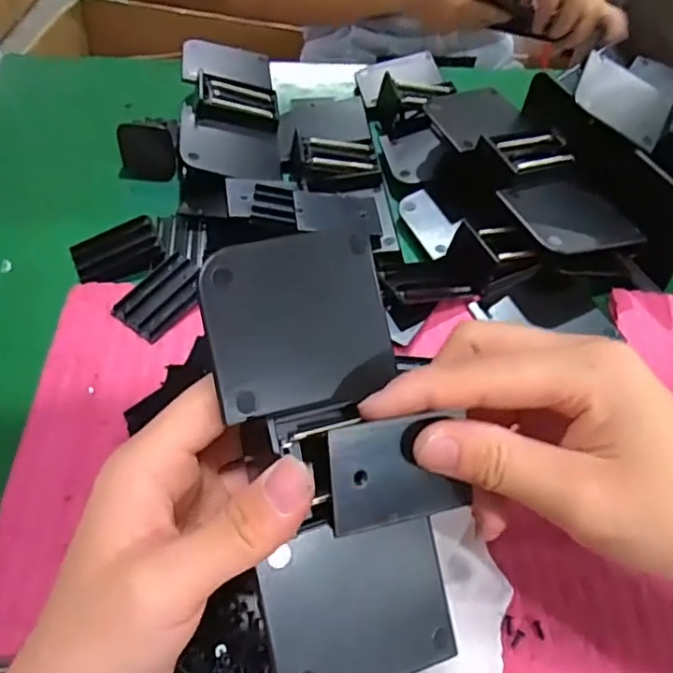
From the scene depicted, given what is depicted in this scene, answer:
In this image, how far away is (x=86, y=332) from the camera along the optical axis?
0.34 meters

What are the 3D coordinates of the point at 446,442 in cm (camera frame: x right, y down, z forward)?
(3.7, 3.6, 20.3)

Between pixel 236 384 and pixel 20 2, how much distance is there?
80.62 inches

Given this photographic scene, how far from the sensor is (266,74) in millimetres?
476

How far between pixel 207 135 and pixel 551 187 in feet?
0.77

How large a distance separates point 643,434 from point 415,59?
427 millimetres

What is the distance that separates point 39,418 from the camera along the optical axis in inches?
12.31

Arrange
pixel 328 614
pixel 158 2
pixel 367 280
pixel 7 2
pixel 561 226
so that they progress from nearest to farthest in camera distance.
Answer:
pixel 328 614 → pixel 367 280 → pixel 561 226 → pixel 158 2 → pixel 7 2

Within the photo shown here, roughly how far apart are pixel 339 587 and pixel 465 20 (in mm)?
615

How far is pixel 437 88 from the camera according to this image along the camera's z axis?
1.541 ft

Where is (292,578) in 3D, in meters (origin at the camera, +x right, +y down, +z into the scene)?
(-0.015, 0.082, 0.206)

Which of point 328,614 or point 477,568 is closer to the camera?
point 328,614

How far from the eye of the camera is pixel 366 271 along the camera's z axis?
23.3 cm

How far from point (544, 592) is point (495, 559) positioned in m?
0.03

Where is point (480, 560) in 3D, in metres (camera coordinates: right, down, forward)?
(0.068, 0.105, 0.284)

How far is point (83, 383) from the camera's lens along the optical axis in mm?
327

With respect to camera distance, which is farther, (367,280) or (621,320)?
(621,320)

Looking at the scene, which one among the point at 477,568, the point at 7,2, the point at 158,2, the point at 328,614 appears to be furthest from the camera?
the point at 7,2

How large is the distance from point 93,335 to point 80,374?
26mm

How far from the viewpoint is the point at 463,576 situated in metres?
0.28

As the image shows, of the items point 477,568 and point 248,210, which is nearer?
point 477,568

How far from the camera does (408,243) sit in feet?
1.35

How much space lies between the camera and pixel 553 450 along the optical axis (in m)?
0.20
